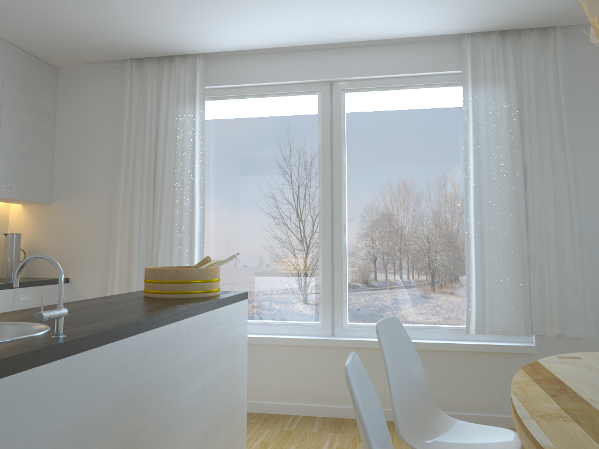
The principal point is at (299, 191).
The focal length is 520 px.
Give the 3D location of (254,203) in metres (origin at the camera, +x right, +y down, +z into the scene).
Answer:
(-0.35, 0.09, 4.03)

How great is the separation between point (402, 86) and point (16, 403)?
11.0ft

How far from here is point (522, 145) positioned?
358 centimetres

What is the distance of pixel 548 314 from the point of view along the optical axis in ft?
11.0

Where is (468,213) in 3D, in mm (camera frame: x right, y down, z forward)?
(1175, 148, 3603)

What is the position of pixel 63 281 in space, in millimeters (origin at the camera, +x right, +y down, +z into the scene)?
(-624, 237, 1368)

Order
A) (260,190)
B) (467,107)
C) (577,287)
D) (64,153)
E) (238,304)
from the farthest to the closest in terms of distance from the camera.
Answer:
(64,153), (260,190), (467,107), (577,287), (238,304)

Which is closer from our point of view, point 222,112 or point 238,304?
point 238,304

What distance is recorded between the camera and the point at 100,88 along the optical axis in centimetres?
430

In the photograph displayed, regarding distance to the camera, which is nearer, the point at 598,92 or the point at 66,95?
the point at 598,92

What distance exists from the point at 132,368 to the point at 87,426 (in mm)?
248

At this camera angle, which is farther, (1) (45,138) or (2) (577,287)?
(1) (45,138)

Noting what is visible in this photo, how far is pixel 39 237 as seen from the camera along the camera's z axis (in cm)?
425

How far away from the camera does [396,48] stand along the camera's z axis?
12.6ft

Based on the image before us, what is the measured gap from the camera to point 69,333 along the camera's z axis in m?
1.41

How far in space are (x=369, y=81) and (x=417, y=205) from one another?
100 cm

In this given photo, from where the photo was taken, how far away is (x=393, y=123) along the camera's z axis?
3889 millimetres

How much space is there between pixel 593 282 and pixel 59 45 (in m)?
4.15

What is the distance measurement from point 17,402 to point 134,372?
513 millimetres

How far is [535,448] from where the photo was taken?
4.08ft

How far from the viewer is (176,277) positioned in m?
2.45

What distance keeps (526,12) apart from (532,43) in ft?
1.04

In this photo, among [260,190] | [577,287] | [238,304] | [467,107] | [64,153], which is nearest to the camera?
[238,304]
